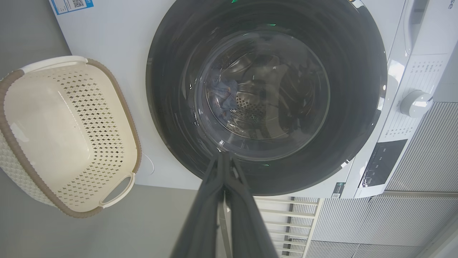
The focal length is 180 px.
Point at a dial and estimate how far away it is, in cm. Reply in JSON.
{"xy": [415, 103], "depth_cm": 32.1}
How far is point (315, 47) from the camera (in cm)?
31.2
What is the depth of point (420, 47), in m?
0.286
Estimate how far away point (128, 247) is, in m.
0.579
